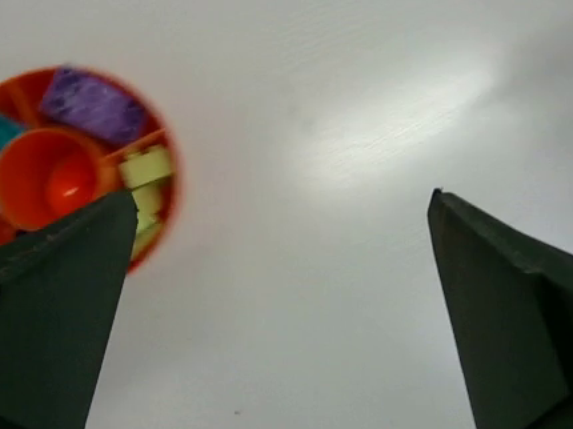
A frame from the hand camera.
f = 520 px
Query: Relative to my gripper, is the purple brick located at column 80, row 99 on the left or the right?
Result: left
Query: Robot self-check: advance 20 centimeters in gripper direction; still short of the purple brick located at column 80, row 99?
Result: Nope
